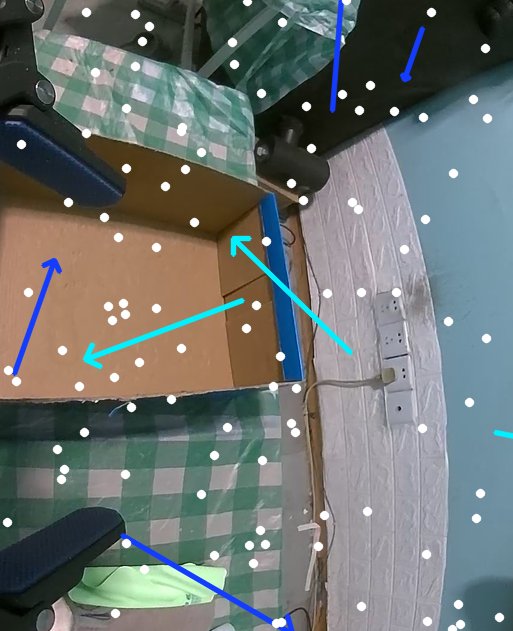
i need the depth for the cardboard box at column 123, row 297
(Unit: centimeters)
37.2 cm
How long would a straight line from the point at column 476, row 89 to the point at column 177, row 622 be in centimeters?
124.4 cm
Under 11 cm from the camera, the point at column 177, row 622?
no
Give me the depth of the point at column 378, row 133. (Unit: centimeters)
97.0 cm
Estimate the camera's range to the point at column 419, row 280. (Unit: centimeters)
84.5 cm
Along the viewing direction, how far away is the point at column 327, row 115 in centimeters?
93.0 cm
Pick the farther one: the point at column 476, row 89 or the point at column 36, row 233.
the point at column 476, row 89
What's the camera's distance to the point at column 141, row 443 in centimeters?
32.5 cm
